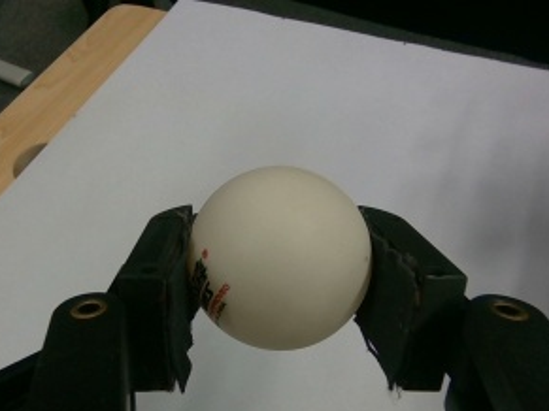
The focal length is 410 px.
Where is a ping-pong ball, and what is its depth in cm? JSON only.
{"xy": [282, 244], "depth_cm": 6.7}
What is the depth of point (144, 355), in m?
0.081
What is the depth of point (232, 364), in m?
0.250
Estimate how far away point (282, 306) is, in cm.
6.9
